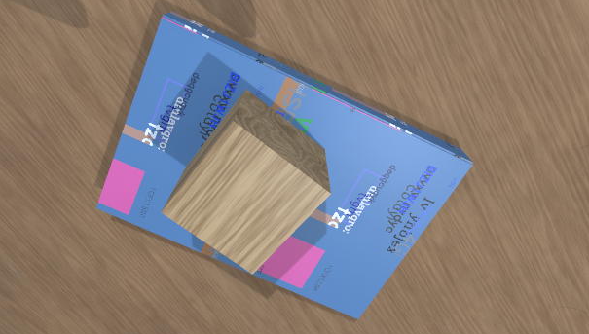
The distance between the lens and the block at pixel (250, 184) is 19.0cm.
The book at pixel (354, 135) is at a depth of 23.3cm.
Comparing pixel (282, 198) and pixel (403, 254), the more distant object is pixel (403, 254).
